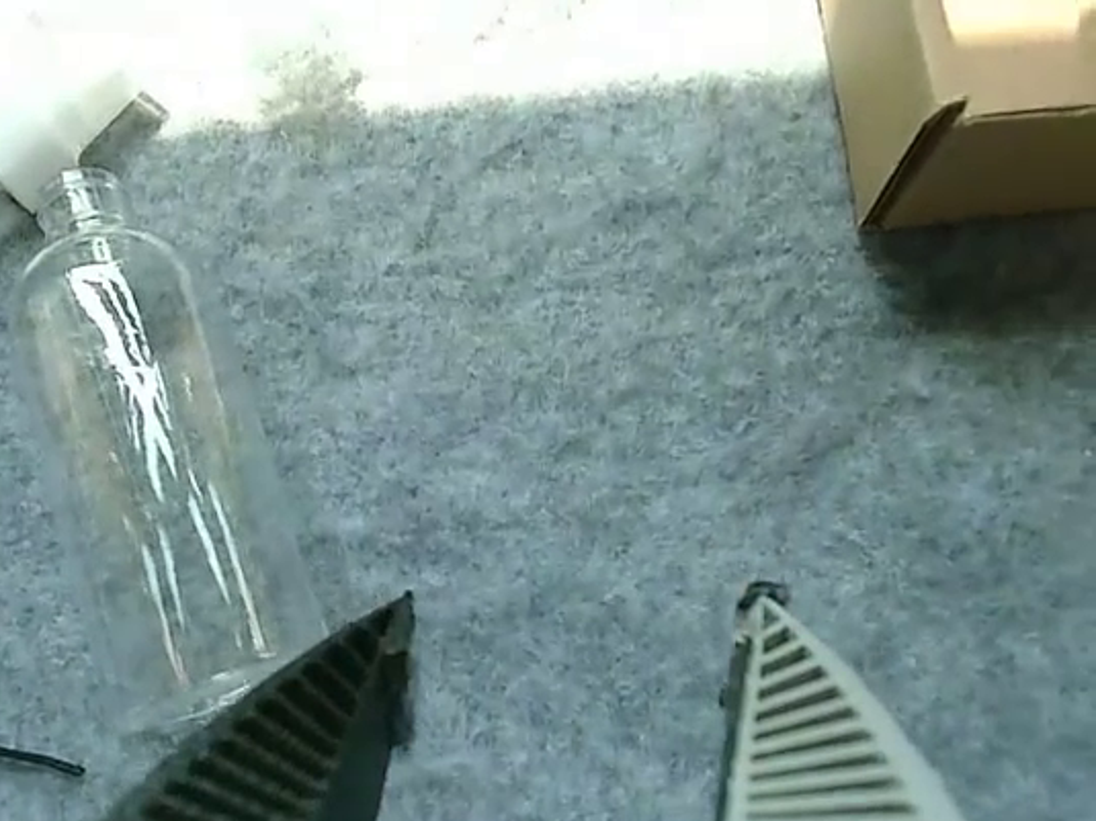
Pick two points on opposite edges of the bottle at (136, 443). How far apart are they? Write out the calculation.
True span ≈ 4.7 cm
Edges: (55, 469), (254, 407)
Apparent span = √((254 − 55)² + (469 − 407)²) = 208 px
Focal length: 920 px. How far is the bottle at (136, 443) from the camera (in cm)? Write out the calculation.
Depth = focal length × true span / apparent span = 920 × 4.7 / 208 = 20.8 cm
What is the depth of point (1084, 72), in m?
0.150
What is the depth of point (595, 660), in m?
0.181
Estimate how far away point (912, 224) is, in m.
0.187
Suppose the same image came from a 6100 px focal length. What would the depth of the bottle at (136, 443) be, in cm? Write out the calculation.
Depth = focal length × true span / apparent span = 6100 × 4.7 / 208 = 137.8 cm
